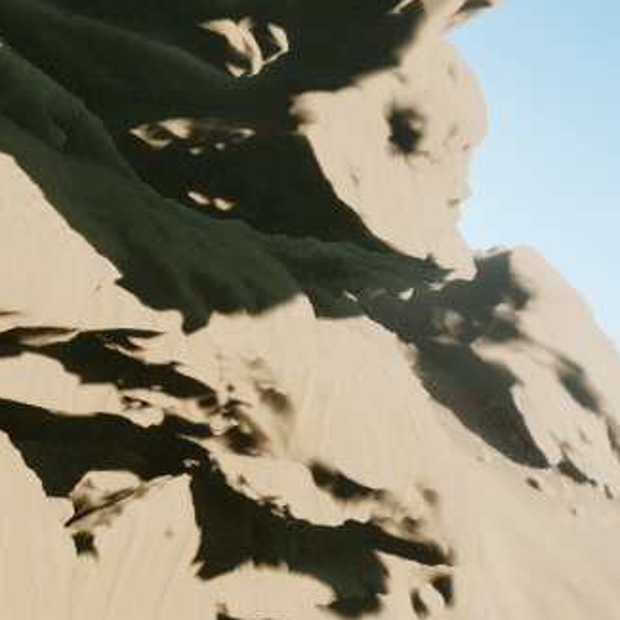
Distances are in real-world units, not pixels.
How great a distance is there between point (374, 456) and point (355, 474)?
1.44m

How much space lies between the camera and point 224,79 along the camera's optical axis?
21.6m

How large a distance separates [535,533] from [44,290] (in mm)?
47350

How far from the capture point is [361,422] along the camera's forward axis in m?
25.2

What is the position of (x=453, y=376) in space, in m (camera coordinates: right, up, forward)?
(16.55, -6.99, 73.54)

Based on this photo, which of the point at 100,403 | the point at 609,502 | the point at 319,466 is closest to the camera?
the point at 100,403

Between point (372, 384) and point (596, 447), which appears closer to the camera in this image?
point (372, 384)

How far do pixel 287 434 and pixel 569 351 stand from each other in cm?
6135

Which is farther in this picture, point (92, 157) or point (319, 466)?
point (92, 157)

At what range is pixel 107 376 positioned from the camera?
58.7 feet

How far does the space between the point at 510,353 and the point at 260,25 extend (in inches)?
2475

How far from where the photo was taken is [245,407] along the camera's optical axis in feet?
70.3

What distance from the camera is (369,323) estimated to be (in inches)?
1875

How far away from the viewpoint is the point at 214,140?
766 inches

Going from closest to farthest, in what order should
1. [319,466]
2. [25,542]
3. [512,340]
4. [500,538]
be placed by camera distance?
1. [25,542]
2. [319,466]
3. [500,538]
4. [512,340]

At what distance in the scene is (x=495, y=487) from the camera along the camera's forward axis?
5555 centimetres

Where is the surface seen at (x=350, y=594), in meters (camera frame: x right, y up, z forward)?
(1.62, -11.16, 27.52)

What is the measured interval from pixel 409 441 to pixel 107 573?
45.1ft

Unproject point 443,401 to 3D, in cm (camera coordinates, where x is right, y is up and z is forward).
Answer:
(1402, -890, 6725)

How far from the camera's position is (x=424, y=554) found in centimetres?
2793

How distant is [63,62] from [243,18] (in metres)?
7.92

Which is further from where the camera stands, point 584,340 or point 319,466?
point 584,340

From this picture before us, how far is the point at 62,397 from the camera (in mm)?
16422
